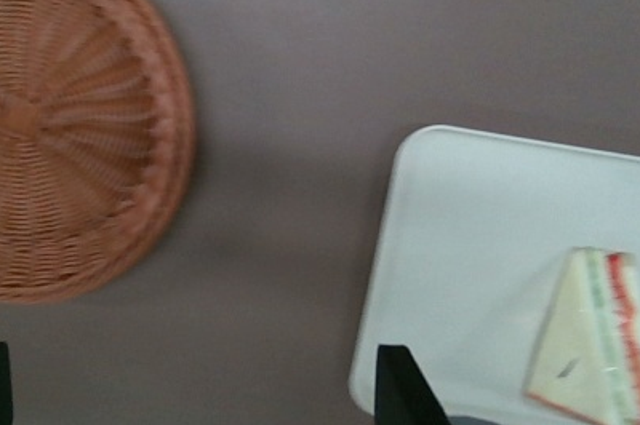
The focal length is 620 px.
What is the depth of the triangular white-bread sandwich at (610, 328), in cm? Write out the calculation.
True span ~ 14.8 cm
Edge pixels: (586, 421), (630, 256)
Span in pixels = sqrt((630 - 586)**2 + (421 - 256)**2) = 171 px
Distance from the camera = focal length * true span / span in pixels = 620 * 14.8 / 171 = 53.7 cm
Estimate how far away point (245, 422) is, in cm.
57.0
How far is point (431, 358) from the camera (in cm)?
54.7
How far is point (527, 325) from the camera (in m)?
0.537
